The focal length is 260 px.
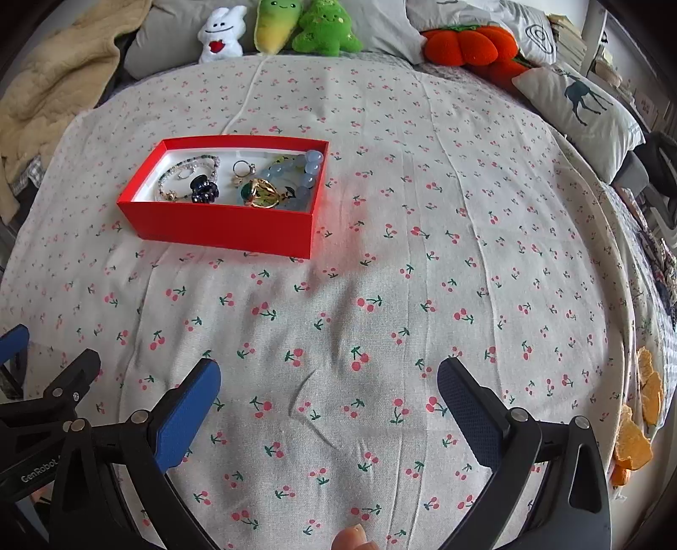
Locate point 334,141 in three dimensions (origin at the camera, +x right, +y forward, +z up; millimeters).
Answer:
(4, 278, 174)

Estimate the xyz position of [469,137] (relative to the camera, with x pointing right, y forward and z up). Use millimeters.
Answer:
(223, 326, 240)

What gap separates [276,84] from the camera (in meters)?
0.331

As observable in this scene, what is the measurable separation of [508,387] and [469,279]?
0.336 ft

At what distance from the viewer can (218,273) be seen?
0.201 m

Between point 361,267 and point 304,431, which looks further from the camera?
point 361,267

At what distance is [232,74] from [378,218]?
0.406 metres

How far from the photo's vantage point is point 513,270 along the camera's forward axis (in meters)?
0.219

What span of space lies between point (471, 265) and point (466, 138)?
25.5 centimetres

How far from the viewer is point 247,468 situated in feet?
0.432

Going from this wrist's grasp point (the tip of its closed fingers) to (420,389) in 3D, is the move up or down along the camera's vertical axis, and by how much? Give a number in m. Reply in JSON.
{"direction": "down", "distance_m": 0.037}

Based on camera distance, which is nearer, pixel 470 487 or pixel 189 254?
pixel 470 487

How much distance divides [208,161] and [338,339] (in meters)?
0.207

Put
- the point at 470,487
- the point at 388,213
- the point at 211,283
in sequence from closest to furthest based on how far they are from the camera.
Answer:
the point at 470,487 → the point at 211,283 → the point at 388,213

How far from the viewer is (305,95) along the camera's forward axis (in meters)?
0.324

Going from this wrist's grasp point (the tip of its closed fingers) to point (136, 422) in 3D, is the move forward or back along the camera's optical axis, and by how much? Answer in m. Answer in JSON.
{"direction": "back", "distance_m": 0.074}

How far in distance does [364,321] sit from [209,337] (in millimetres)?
118

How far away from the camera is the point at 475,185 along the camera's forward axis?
0.884 ft

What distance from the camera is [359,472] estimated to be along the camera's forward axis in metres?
0.133

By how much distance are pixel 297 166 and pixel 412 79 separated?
36.5 cm

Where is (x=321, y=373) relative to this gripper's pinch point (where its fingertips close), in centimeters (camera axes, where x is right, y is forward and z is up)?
(-0.8, 4.2, -2.3)

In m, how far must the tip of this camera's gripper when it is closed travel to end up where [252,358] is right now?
0.075

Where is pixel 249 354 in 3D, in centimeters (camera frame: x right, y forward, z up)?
(-5.9, 17.6, -4.9)

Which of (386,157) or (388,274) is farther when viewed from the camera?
(386,157)

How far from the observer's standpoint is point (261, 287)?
0.200m

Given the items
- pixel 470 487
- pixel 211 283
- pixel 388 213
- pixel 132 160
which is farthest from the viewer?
pixel 132 160

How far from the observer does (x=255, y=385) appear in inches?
6.57
